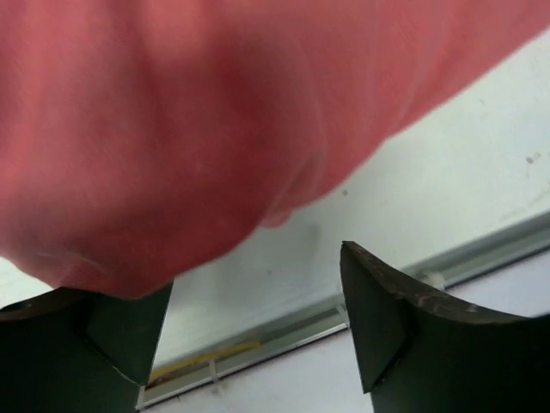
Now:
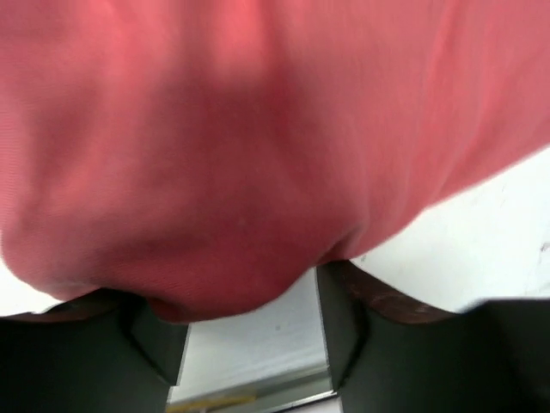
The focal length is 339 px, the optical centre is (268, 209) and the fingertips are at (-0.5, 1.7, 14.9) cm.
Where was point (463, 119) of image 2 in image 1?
[428, 25]
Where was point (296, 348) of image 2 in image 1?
[292, 289]
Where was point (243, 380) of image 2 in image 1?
[244, 327]
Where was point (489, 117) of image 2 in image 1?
[456, 21]
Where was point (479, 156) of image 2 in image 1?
[451, 65]
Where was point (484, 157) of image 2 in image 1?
[457, 66]
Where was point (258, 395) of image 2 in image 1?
[263, 340]
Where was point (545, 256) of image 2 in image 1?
[533, 169]
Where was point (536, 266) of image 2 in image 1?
[524, 182]
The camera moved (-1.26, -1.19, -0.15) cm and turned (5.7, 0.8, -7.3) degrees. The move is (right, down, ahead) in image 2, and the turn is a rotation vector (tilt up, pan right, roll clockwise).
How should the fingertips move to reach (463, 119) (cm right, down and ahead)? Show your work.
In image 1: (428, 25)
Lens distortion: small
Without the rotation = (428, 25) rotated by (-5.7, -0.8, 7.3) degrees = (434, 87)
Parallax in y = 87 − 119 = -32 px
Pixels from centre = 87 − 209 = -122 px
Depth = (focal length × move down − pixels from centre × move ahead) / parallax = (339 × (-1.19) − (-122) × (-0.15)) / (-32) = (-403.41 − 18.3) / (-32) = -421.71 / (-32) = 13.2 cm
Right of the camera = (x − centre x) × depth / focal length = (463 − 268) × 13.2 / 339 = 7.6 cm
Down from the camera = (y − centre y) × depth / focal length = (119 − 209) × 13.2 / 339 = -3.5 cm
Offset = (right, down, depth) − fingertips = (7.6, -3.5, 13.2) − (-0.5, 1.7, 14.9) = (8.1, -5.2, -1.7) cm
Between the fingers? no
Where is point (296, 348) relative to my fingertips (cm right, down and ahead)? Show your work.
In image 1: (292, 289)
Lens distortion: small
Without the rotation = (292, 289) rotated by (-5.7, -0.8, 7.3) degrees = (275, 328)
Parallax in x = 275 − 296 = -21 px
Pixels from centre = 275 − 268 = 7 px
Depth = (focal length × move right − pixels from centre × move ahead) / parallax = (339 × (-1.26) − 7 × (-0.15)) / (-21) = (-427.14 − (-1.05)) / (-21) = -426.09 / (-21) = 20.3 cm
Right of the camera = (x − centre x) × depth / focal length = (296 − 268) × 20.3 / 339 = 1.7 cm
Down from the camera = (y − centre y) × depth / focal length = (348 − 209) × 20.3 / 339 = 8.3 cm
Offset = (right, down, depth) − fingertips = (1.7, 8.3, 20.3) − (-0.5, 1.7, 14.9) = (2.2, 6.6, 5.4) cm
Between the fingers? no
